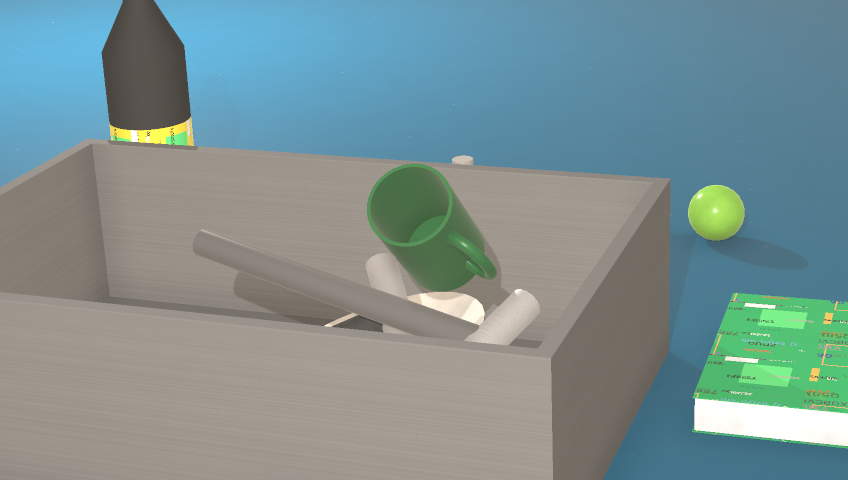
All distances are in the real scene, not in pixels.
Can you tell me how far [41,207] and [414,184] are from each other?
1.370 feet

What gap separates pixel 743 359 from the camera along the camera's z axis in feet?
4.751

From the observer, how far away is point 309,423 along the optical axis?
1.225 m

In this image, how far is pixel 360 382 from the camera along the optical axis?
119.8 centimetres

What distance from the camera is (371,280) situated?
1357mm

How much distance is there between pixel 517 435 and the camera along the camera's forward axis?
1169 millimetres

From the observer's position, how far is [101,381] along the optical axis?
1.278 meters

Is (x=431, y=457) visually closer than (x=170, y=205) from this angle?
Yes

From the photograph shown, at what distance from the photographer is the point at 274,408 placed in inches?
48.48

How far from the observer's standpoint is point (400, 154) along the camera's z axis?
7.088ft

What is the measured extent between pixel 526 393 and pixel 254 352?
0.684 feet

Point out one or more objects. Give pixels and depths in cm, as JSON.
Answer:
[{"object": "mug", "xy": [418, 215], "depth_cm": 143.5}]

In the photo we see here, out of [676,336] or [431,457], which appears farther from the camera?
[676,336]

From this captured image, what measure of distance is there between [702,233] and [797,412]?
463mm

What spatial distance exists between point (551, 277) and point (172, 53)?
1.616 feet

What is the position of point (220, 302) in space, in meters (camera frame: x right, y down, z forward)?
(-0.207, 0.064, 1.685)

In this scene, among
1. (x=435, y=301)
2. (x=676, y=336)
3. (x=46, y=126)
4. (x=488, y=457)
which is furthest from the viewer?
(x=46, y=126)

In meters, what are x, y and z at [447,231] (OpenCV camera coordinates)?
(0.019, -0.007, 1.333)
